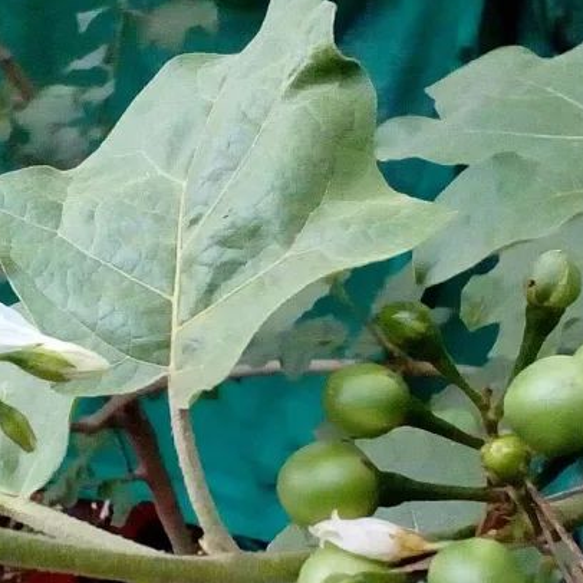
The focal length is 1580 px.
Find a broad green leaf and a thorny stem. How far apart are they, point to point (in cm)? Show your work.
Broad green leaf: at (203, 208), depth ~ 20.6 cm
Thorny stem: at (198, 484), depth ~ 19.7 cm
Offset across the image ~ 3.6 cm
Depth offset = 20.6 - 19.7 = 0.9 cm
Distance = sqrt(offset across the image**2 + depth offset**2) = sqrt(3.6**2 + 0.9**2) = 3.7 cm
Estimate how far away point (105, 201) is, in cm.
21.3
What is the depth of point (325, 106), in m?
0.20
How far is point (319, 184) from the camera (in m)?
0.20
